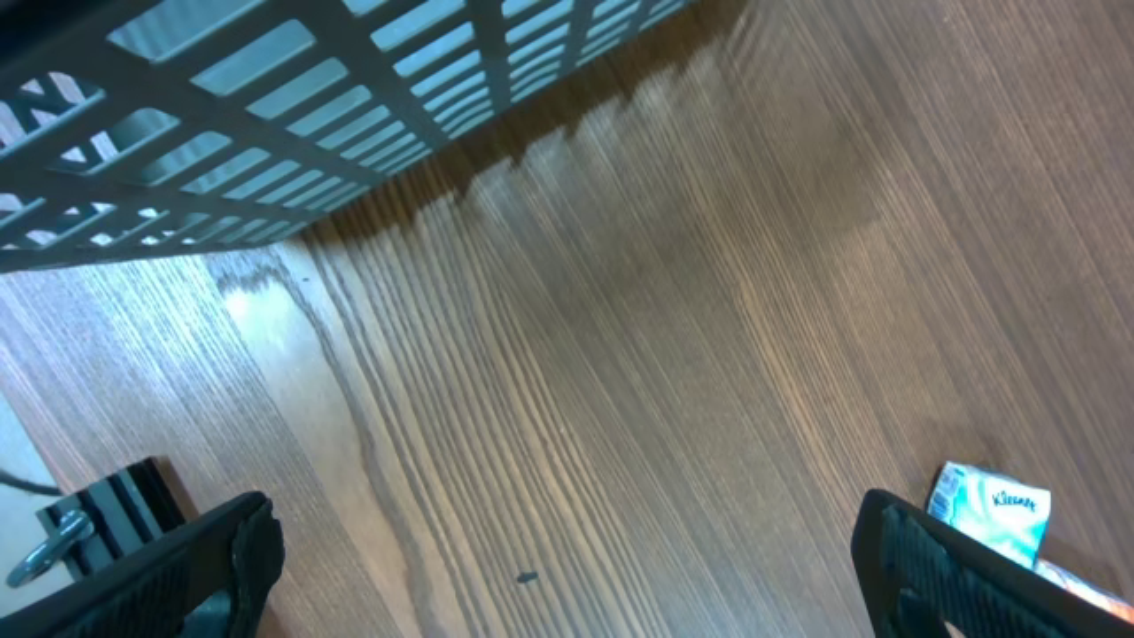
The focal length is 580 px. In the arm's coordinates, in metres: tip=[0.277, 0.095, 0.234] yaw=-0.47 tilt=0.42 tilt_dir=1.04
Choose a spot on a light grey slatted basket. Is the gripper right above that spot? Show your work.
Light grey slatted basket: at (209, 116)
Going straight down, the gripper lands at: (555, 364)
Offset right in the picture ≈ -0.084 m
Offset up in the picture ≈ 0.082 m
Picture right, in the arm's axes = (cos(yaw), sin(yaw)) = (cos(-0.47), sin(-0.47)) = (0.892, -0.453)
Picture up, in the arm's axes = (-sin(yaw), cos(yaw)) = (0.453, 0.892)
Move = offset right × picture right + offset up × picture up = -0.084 × (0.892, -0.453) + 0.082 × (0.453, 0.892) = (-0.038, 0.111) m
Goal = tip + move = (0.277, 0.095) + (-0.038, 0.111) = (0.239, 0.206) m
Distance to move = √((-0.038)² + 0.111²) = 0.117 m
Lined up (within 0.02 m)? 0.117 ≥ 0.02, so no
